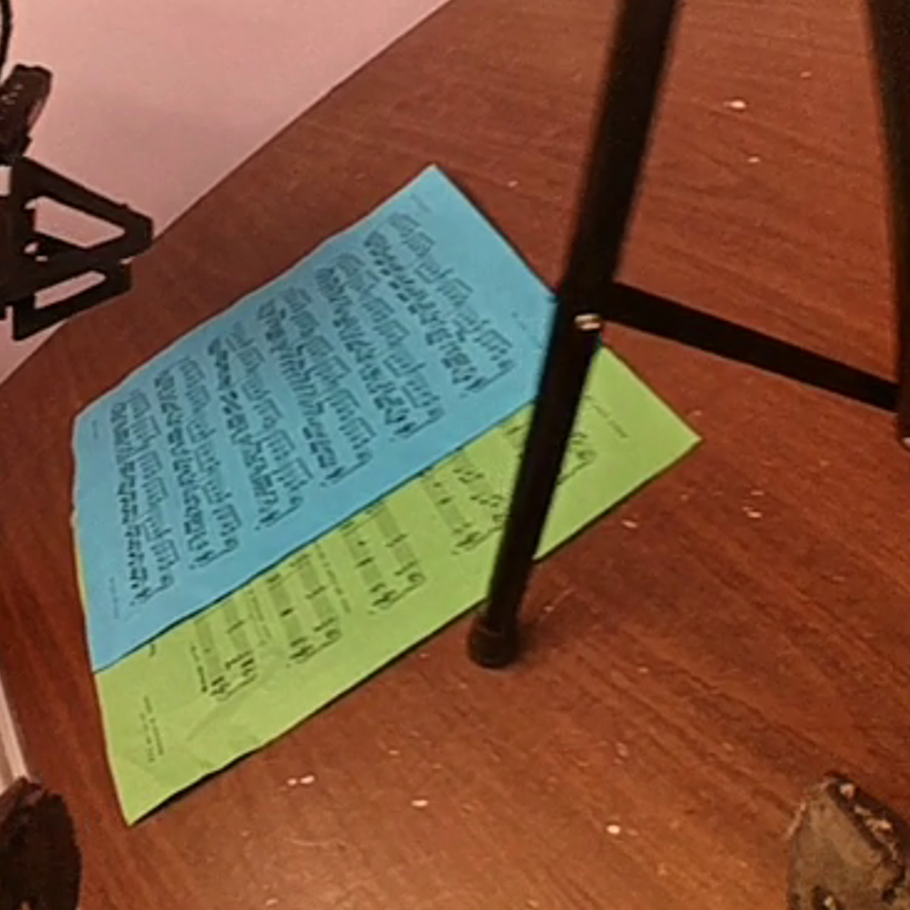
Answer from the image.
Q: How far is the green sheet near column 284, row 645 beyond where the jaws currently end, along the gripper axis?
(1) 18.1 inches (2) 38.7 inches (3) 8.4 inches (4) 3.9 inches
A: 3
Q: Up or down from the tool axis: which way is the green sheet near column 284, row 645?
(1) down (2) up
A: 1
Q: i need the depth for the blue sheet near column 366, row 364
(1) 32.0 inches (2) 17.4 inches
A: 2
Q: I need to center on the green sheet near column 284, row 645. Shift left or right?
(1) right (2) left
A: 2
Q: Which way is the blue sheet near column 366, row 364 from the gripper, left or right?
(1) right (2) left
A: 2
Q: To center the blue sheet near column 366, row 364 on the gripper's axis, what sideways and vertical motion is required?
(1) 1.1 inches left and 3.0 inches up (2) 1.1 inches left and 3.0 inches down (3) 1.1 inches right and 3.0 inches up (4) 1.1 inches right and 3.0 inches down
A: 2
